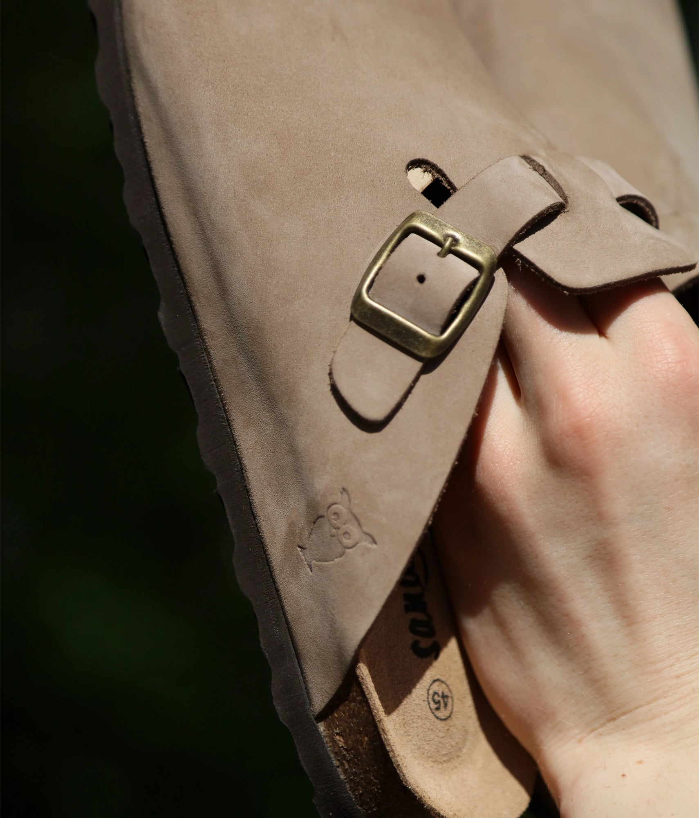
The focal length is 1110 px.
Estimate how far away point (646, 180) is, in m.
0.34
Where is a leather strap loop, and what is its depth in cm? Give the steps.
Pixel: (435, 284)
Endpoints: (345, 401), (526, 163)
Size in pixels = sqrt((526 - 345)**2 + (401 - 163)**2) = 299 px
Actual size ~ 6.9 cm
Depth = focal length * actual size / size in pixels = 1110 * 6.9 / 299 = 25.6 cm
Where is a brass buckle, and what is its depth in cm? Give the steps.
Pixel: (405, 326)
Endpoints: (386, 336), (466, 233)
Size in pixels = sqrt((466 - 386)**2 + (336 - 233)**2) = 130 px
Actual size ~ 3.0 cm
Depth = focal length * actual size / size in pixels = 1110 * 3.0 / 130 = 25.6 cm
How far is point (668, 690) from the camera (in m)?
0.27
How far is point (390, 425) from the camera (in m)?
0.26
